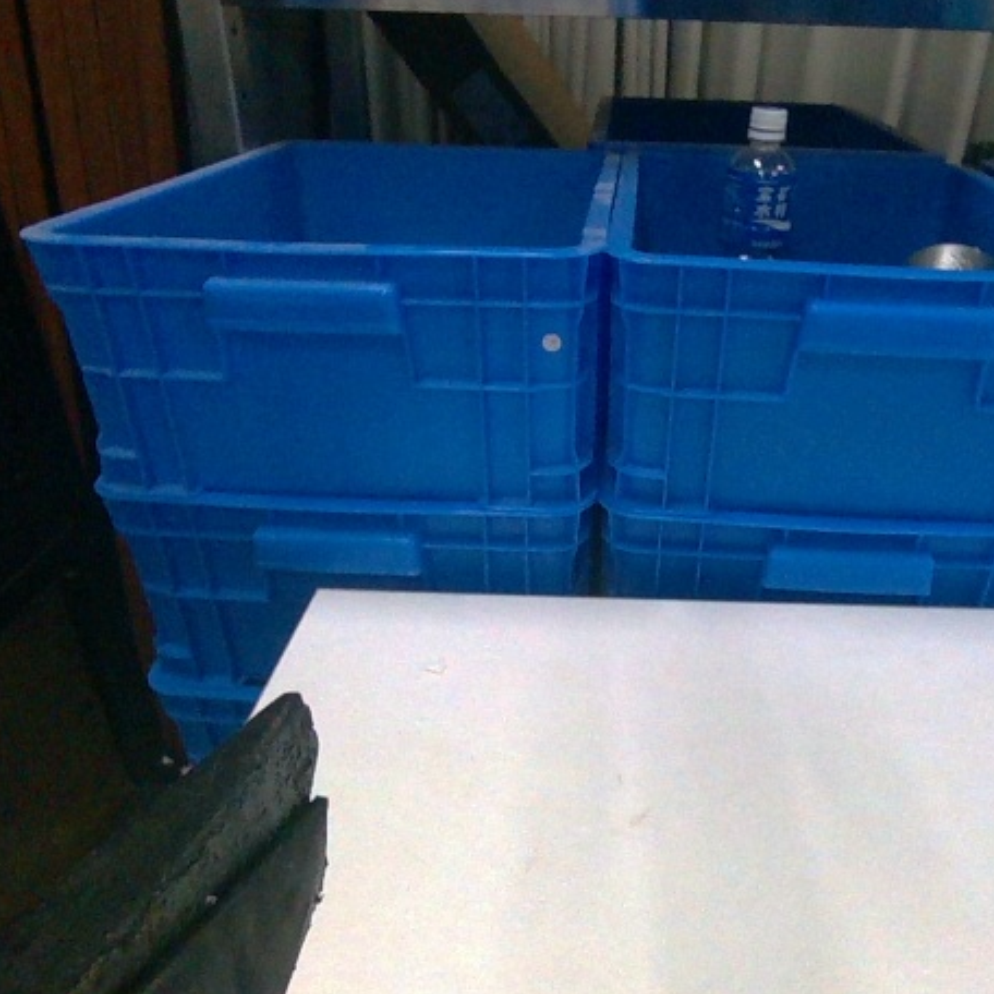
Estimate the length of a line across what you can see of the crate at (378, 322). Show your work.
Physical size ≈ 29.9 cm
Opposite edges: (61, 310), (599, 331)
Apparent size = √((599 − 61)² + (331 − 310)²) = 538 px
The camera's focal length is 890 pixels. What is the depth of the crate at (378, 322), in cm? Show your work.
Depth = focal length × physical size / apparent size = 890 × 29.9 / 538 = 49.5 cm
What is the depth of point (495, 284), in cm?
47.0
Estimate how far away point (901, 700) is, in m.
0.48
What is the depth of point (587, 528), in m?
0.56
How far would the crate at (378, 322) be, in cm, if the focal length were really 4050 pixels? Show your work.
Depth = focal length × physical size / apparent size = 4050 × 29.9 / 538 = 225.1 cm
